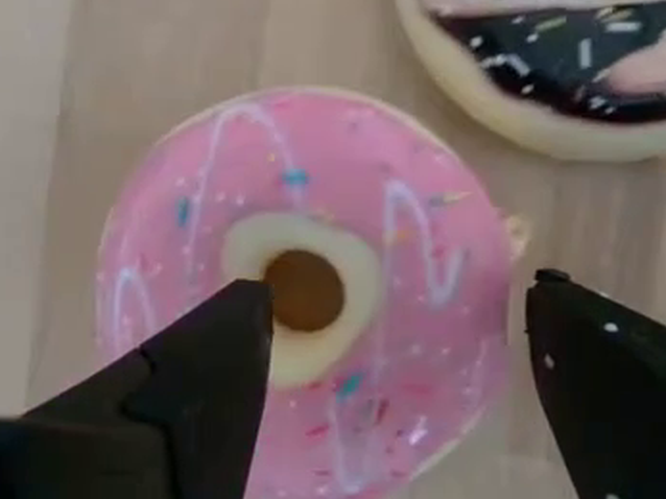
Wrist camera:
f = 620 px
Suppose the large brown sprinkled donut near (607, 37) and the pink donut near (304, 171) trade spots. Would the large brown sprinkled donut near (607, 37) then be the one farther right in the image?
no
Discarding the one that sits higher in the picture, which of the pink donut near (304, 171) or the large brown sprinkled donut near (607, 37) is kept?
the pink donut
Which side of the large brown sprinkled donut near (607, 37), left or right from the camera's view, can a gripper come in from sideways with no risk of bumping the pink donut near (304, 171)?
right
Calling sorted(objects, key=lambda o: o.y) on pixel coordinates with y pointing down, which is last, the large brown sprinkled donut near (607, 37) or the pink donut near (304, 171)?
the pink donut
